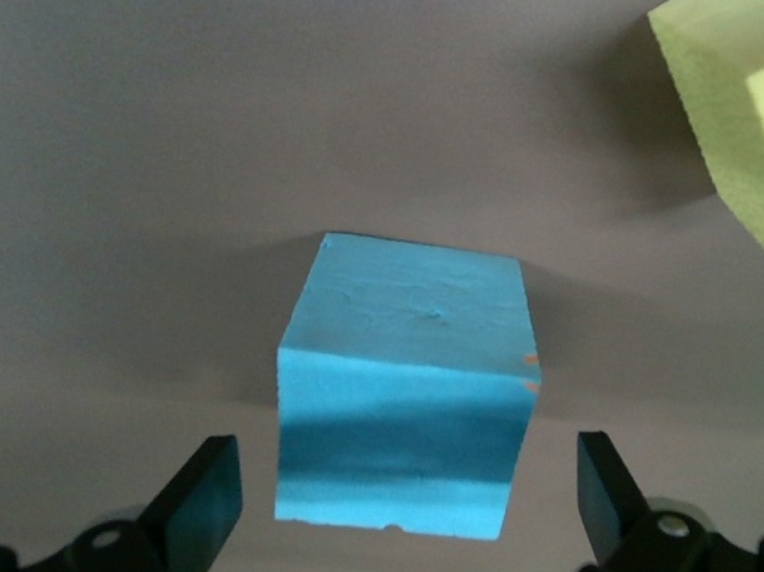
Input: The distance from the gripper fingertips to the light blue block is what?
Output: 4.4 centimetres away.
